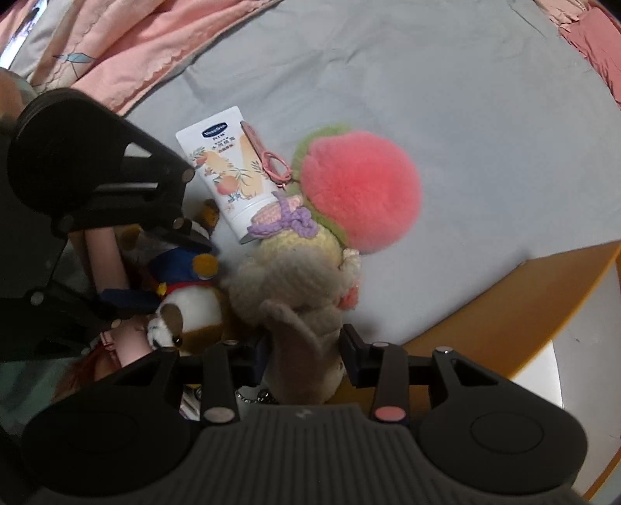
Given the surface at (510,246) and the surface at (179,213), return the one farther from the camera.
surface at (510,246)
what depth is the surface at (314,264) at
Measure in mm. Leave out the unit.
132
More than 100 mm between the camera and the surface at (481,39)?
Yes
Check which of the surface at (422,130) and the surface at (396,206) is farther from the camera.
surface at (422,130)
